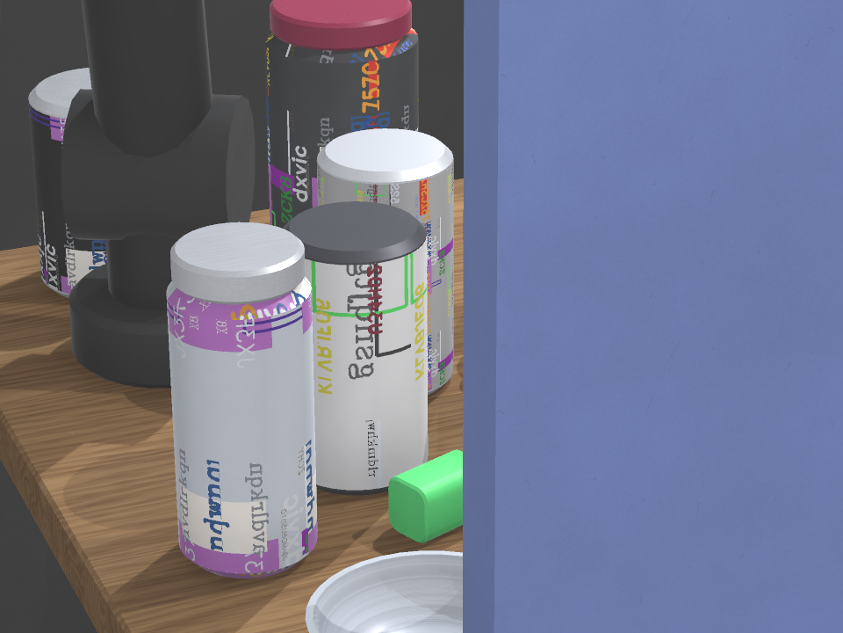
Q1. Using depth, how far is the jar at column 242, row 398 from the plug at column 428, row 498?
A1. 10.6 cm

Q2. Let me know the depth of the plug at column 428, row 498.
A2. 113.8 cm

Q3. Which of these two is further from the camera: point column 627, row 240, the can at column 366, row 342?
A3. The can at column 366, row 342

